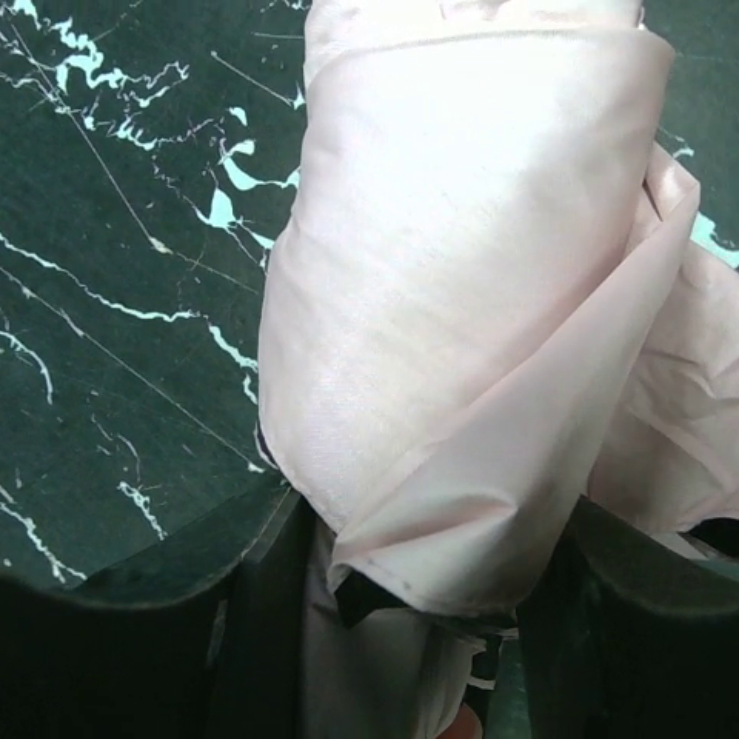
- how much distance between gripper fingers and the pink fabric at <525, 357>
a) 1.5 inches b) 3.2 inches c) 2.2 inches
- c
